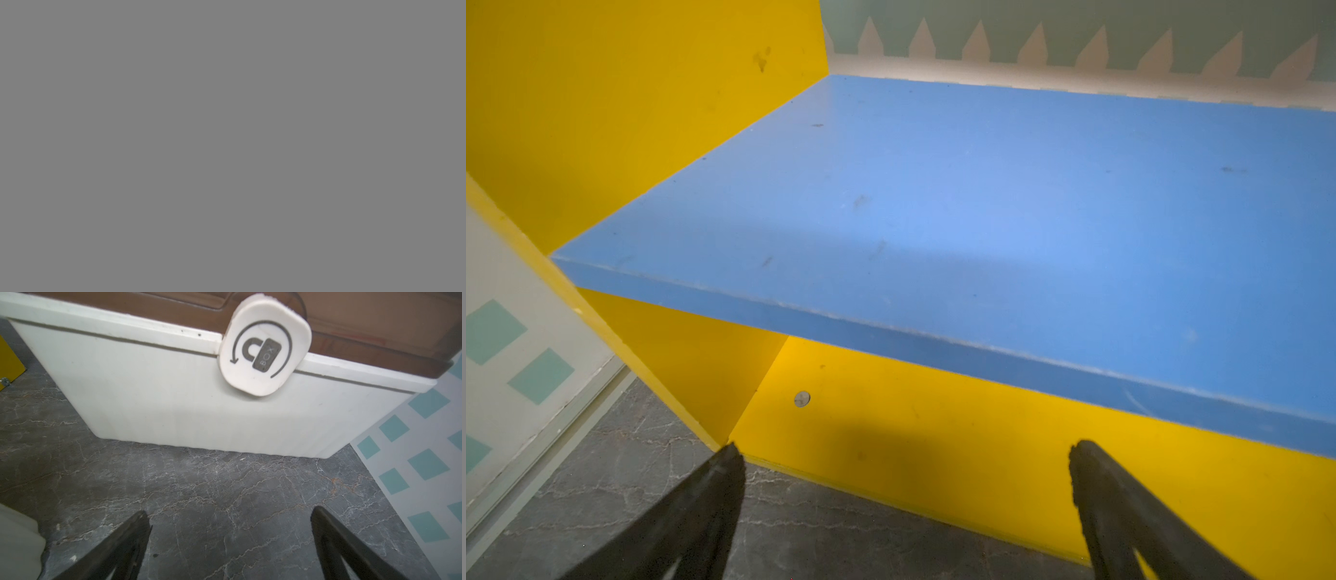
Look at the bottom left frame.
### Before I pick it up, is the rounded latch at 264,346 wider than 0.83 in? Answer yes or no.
yes

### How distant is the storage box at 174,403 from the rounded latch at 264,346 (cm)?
9 cm or so.

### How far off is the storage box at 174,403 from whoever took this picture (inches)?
The storage box at 174,403 sits about 6 in away.

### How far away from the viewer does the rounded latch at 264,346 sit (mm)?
The depth is 103 mm.

